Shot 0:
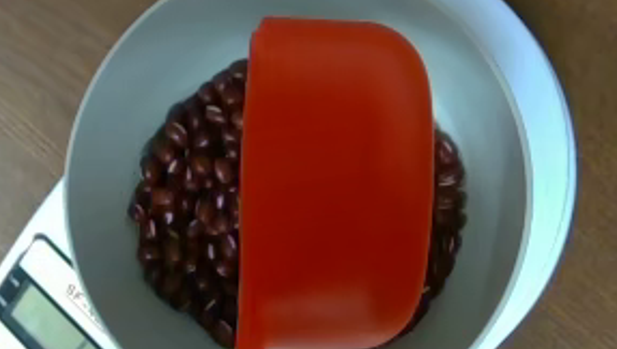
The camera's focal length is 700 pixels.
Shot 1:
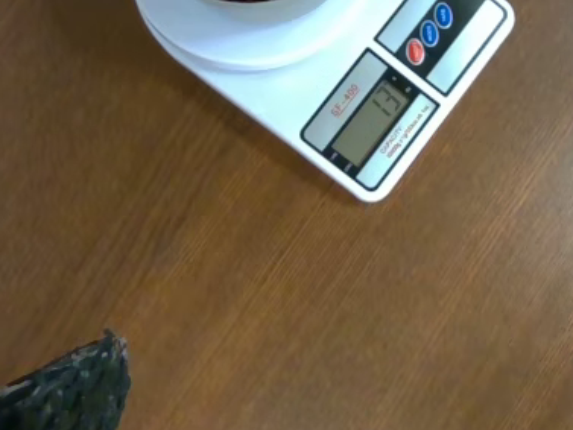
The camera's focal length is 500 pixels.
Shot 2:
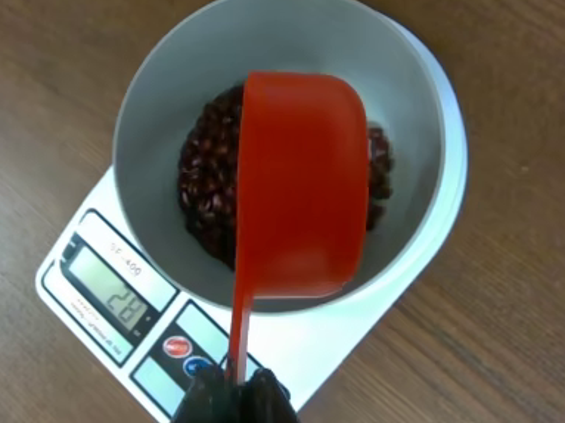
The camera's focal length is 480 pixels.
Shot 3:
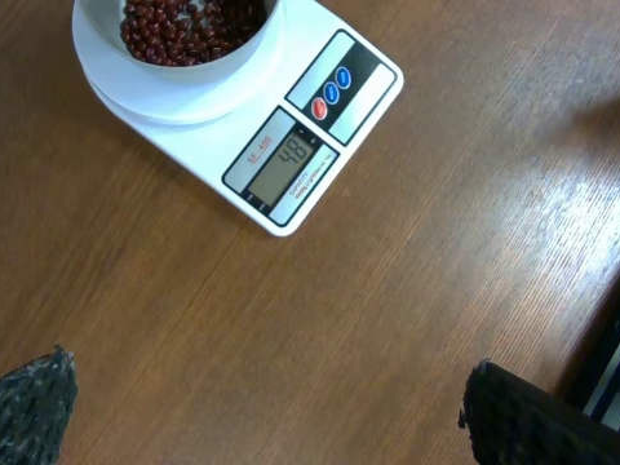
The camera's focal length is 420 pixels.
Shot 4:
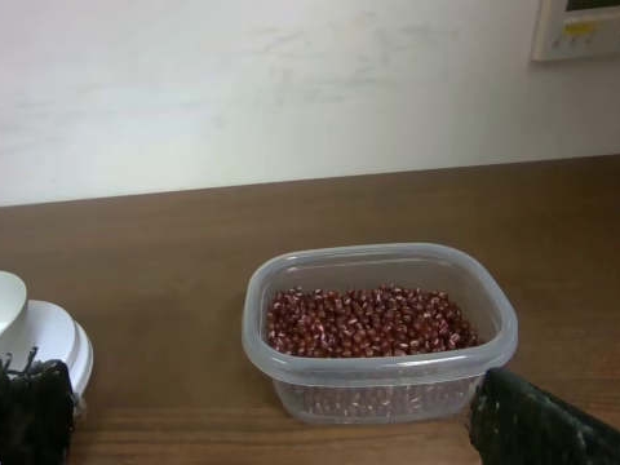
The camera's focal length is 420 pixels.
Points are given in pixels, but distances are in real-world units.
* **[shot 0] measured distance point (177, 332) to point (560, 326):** 132 millimeters
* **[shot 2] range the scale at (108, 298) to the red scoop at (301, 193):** 186 millimeters
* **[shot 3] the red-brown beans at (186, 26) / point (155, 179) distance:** 106 millimeters
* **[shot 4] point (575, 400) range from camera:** 285 millimeters
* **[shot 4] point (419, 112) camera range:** 587 millimeters
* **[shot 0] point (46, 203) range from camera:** 256 millimeters
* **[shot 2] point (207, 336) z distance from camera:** 233 millimeters
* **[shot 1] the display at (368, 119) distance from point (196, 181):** 113 millimeters
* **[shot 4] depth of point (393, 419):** 267 millimeters
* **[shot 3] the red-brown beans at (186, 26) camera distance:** 264 millimeters
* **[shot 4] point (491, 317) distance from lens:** 259 millimeters
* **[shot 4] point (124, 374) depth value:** 319 millimeters
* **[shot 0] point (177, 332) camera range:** 198 millimeters
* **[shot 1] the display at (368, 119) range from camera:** 287 millimeters
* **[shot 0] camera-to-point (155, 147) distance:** 211 millimeters
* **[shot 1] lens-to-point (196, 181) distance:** 318 millimeters
